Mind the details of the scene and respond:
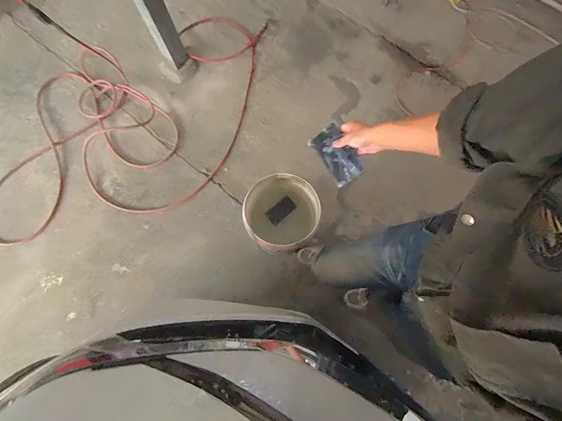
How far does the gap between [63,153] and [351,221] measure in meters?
1.662

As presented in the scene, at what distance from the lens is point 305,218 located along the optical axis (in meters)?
1.242

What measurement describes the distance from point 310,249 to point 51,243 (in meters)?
1.384

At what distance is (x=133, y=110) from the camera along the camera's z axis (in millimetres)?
1579

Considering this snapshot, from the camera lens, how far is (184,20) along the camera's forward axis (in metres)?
1.738

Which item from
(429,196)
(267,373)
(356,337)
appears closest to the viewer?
(267,373)

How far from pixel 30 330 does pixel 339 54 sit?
231.3 centimetres

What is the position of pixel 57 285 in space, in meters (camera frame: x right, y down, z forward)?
(-1.150, 0.386, 1.372)

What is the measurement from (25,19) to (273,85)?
70.05 inches

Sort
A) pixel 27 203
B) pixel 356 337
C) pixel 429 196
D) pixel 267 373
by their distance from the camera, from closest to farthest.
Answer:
pixel 267 373 < pixel 356 337 < pixel 429 196 < pixel 27 203

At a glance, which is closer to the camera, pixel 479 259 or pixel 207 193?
pixel 479 259

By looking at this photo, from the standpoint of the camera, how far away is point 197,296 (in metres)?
1.300

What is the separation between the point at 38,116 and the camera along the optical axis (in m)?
1.566

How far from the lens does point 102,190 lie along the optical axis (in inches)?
58.17

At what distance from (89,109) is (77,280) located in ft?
3.212

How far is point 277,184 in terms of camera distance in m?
1.194

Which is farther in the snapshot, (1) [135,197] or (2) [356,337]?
(1) [135,197]

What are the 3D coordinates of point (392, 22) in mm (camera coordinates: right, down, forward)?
(703, -1187, 1685)

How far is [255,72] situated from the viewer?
164.6 cm

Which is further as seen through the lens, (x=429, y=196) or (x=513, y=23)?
(x=513, y=23)

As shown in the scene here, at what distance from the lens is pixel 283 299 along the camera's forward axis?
4.192 feet

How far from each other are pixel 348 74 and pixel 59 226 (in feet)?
6.070

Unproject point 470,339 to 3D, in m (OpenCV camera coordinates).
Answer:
(0.192, 0.131, 0.270)
